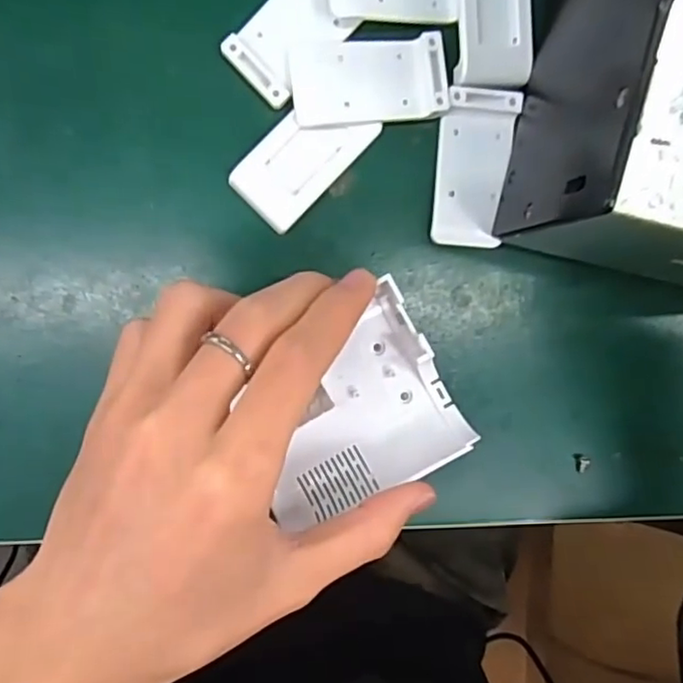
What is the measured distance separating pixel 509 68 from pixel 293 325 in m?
0.13

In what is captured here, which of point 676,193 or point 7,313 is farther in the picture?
point 7,313

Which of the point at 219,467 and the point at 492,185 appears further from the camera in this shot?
the point at 492,185

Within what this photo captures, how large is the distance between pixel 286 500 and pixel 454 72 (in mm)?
167

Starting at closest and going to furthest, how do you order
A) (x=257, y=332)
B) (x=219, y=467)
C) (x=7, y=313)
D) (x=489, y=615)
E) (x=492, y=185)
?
1. (x=219, y=467)
2. (x=257, y=332)
3. (x=7, y=313)
4. (x=492, y=185)
5. (x=489, y=615)

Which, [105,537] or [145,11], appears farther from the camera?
[145,11]

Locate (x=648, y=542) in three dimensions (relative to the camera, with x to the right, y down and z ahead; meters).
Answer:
(0.177, 0.119, 0.368)

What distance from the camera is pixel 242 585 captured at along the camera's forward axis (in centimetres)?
17.2

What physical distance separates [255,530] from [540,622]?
1.068 ft

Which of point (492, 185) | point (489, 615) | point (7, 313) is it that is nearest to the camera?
point (7, 313)

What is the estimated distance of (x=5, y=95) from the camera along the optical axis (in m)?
0.21

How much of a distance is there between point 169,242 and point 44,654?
0.14 m

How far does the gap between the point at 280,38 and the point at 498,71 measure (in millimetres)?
79

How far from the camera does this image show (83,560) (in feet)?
0.55

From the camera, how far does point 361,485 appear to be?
22.5cm

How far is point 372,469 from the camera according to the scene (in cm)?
22.6

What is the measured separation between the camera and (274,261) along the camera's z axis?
233mm

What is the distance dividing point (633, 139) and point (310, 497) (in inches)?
5.95

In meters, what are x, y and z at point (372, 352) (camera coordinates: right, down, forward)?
(0.010, 0.005, 0.231)

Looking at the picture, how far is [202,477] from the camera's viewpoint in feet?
0.51

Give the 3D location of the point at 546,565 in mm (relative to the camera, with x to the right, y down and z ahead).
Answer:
(135, 152, 415)

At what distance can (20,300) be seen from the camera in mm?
217

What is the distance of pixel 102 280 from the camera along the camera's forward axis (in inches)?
8.76
